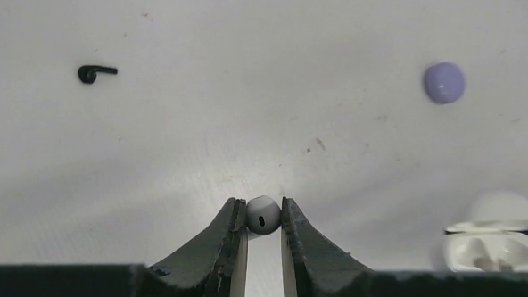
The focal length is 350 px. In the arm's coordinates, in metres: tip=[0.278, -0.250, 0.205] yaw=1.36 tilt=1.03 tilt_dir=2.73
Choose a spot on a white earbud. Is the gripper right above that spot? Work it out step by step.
White earbud: pixel (262, 210)
Where the gripper would land: (264, 205)
Gap right in the picture ≈ -0.003 m
Gap up in the picture ≈ -0.003 m
Picture right, in the arm's axes = (cos(yaw), sin(yaw)) = (cos(1.36), sin(1.36)) = (0.209, 0.978)
Picture up, in the arm's axes = (-sin(yaw), cos(yaw)) = (-0.978, 0.209)
Move = gap right · picture right + gap up · picture up = -0.003 · (0.209, 0.978) + (-0.003) · (-0.978, 0.209) = (0.002, -0.004) m
New position = tip + move = (0.278, -0.250) + (0.002, -0.004) = (0.280, -0.254) m
Length of the move = √(0.002² + (-0.004)²) = 0.004 m
Lined up (within 0.02 m)? 0.004 < 0.02, so yes
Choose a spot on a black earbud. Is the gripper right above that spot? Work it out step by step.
Black earbud: pixel (86, 72)
Where the gripper would land: (264, 205)
Gap right in the picture ≈ -0.106 m
Gap up in the picture ≈ 0.115 m
Picture right, in the arm's axes = (cos(yaw), sin(yaw)) = (cos(1.36), sin(1.36)) = (0.209, 0.978)
Picture up, in the arm's axes = (-sin(yaw), cos(yaw)) = (-0.978, 0.209)
Move = gap right · picture right + gap up · picture up = -0.106 · (0.209, 0.978) + 0.115 · (-0.978, 0.209) = (-0.135, -0.080) m
New position = tip + move = (0.278, -0.250) + (-0.135, -0.080) = (0.143, -0.330) m
Length of the move = √((-0.135)² + (-0.080)²) = 0.157 m
Lined up (within 0.02 m)? 0.157 ≥ 0.02, so no
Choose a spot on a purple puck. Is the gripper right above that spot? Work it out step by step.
Purple puck: pixel (445, 83)
Where the gripper would land: (264, 205)
Gap right in the picture ≈ 0.276 m
Gap up in the picture ≈ 0.145 m
Picture right, in the arm's axes = (cos(yaw), sin(yaw)) = (cos(1.36), sin(1.36)) = (0.209, 0.978)
Picture up, in the arm's axes = (-sin(yaw), cos(yaw)) = (-0.978, 0.209)
Move = gap right · picture right + gap up · picture up = 0.276 · (0.209, 0.978) + 0.145 · (-0.978, 0.209) = (-0.084, 0.300) m
New position = tip + move = (0.278, -0.250) + (-0.084, 0.300) = (0.194, 0.050) m
Length of the move = √((-0.084)² + 0.300²) = 0.312 m
Lined up (within 0.02 m)? 0.312 ≥ 0.02, so no
